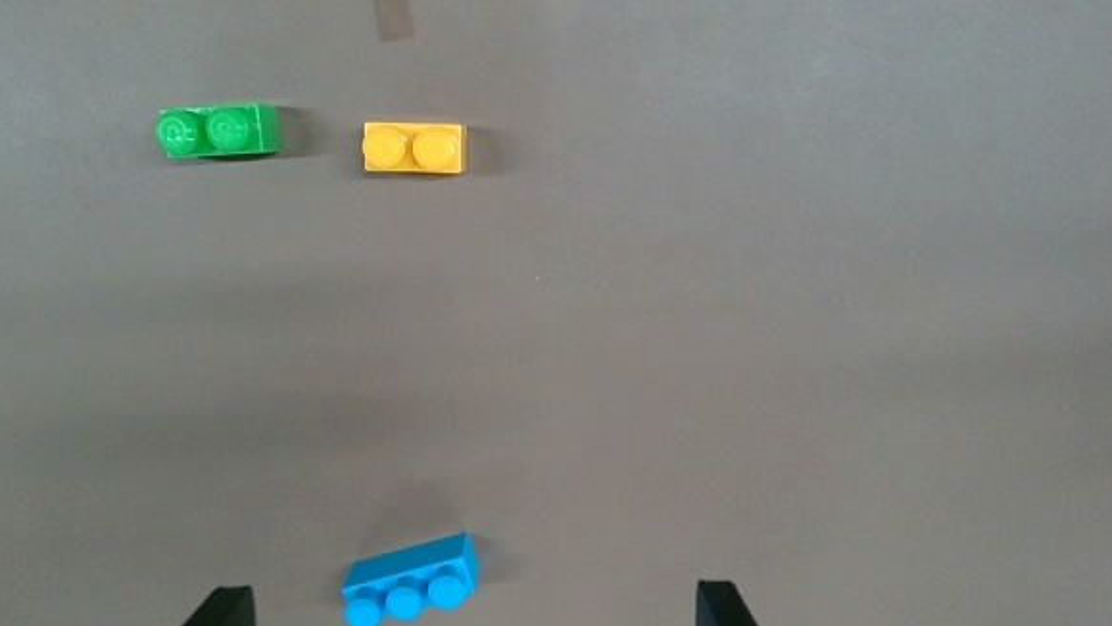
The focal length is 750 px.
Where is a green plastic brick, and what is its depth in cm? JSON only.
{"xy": [233, 129], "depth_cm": 45.6}
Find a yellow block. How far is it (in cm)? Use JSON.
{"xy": [394, 144], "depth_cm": 46.8}
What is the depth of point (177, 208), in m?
0.522
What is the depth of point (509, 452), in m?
0.564
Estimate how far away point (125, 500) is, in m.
0.572
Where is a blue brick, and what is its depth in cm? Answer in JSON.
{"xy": [394, 584], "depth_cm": 54.9}
